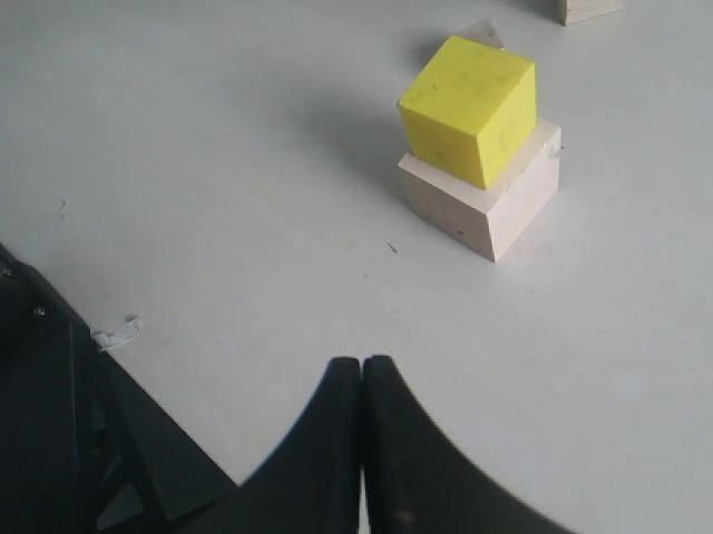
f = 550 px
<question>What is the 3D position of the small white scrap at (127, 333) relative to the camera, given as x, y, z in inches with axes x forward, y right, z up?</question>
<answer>19.6, -8.1, -3.1</answer>
